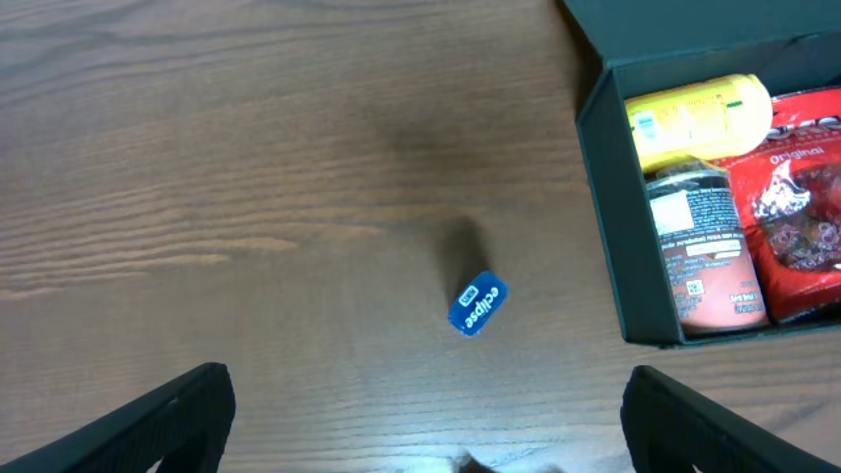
Input: how long the small blue Eclipse gum pack is?
Output: 1.5 inches.
Input: i need the depth for the small blue Eclipse gum pack
Output: 10.0 inches.
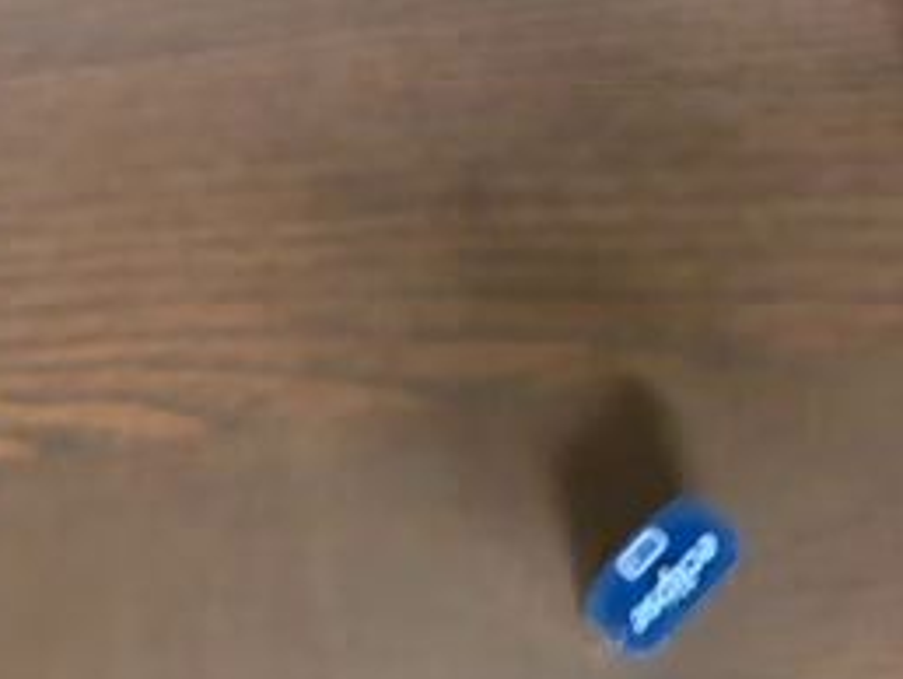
Input: i need the depth for the small blue Eclipse gum pack
Output: 10.8 inches.
